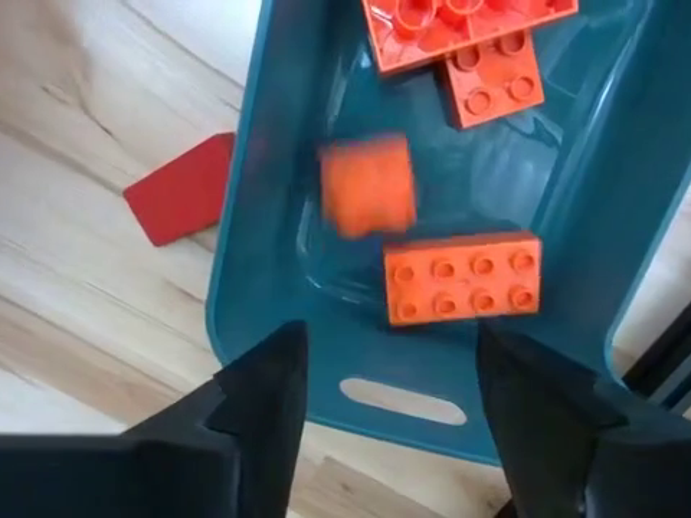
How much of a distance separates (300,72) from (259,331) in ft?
0.302

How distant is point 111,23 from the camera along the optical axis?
19.0 cm

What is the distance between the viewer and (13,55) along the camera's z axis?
0.194m

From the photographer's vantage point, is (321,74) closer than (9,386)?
Yes

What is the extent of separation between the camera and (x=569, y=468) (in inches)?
2.60

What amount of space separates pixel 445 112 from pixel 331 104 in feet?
0.156

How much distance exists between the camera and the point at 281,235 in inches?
7.64

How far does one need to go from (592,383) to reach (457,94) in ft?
0.418

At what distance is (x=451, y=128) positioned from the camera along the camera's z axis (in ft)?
0.646

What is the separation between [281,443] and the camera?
80mm

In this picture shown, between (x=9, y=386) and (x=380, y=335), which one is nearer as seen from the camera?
(x=380, y=335)

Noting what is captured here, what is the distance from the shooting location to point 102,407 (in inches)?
9.59

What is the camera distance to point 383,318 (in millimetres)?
213

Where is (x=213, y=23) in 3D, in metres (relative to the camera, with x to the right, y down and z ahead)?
(-0.054, -0.096, 0.190)

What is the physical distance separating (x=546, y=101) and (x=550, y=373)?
15.3cm

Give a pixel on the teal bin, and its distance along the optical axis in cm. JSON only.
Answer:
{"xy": [683, 187], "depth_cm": 15.5}

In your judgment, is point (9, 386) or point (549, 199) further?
point (9, 386)

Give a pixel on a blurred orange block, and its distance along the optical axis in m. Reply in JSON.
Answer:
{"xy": [369, 183], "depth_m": 0.173}

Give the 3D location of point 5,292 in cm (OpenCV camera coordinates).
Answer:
(-16.8, 1.7, 22.6)
